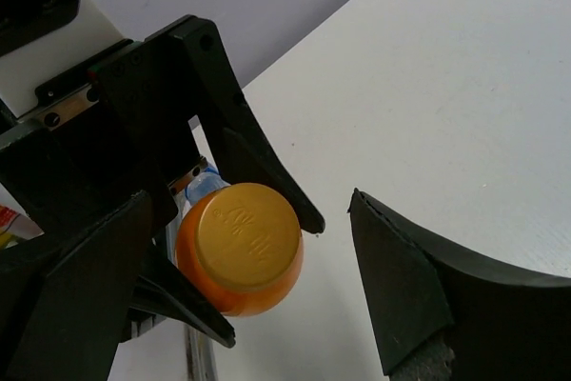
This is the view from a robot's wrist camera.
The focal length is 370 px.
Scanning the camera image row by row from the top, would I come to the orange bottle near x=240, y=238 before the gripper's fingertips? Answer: Nope
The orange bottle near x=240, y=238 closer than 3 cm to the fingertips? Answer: Yep
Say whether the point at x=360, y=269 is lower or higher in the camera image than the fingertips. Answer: Lower
